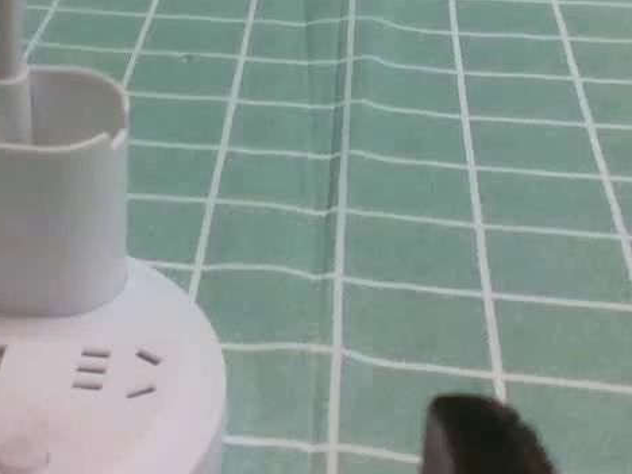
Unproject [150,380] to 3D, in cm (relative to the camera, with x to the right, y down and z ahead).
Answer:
(-4.4, 3.8, 32.6)

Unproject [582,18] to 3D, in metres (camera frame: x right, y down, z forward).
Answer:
(0.126, -0.105, 0.601)

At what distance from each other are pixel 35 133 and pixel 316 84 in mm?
213

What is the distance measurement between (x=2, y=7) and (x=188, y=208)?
0.144 m

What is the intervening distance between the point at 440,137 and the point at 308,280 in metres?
0.112

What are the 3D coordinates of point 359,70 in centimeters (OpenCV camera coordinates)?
(1.9, -7.3, 54.3)

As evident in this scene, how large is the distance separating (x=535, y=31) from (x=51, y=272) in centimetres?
32.2

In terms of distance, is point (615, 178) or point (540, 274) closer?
point (540, 274)

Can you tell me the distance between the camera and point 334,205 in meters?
0.455

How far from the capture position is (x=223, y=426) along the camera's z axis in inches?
12.80

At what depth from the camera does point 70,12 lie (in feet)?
1.888

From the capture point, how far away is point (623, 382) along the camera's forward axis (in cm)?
39.0

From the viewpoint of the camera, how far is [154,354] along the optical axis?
0.334 m

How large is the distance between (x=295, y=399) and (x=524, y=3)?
30.8 cm

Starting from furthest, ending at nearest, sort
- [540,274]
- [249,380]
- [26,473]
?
[540,274] → [249,380] → [26,473]

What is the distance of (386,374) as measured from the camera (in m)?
0.383

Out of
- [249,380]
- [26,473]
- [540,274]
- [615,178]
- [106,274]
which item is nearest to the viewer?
[26,473]

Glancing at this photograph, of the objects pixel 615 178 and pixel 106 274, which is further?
pixel 615 178

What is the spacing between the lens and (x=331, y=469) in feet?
1.146

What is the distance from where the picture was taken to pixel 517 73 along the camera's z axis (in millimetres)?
549

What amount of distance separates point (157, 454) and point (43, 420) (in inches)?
1.21

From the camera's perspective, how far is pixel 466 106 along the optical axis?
52.3cm

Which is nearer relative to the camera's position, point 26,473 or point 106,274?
point 26,473
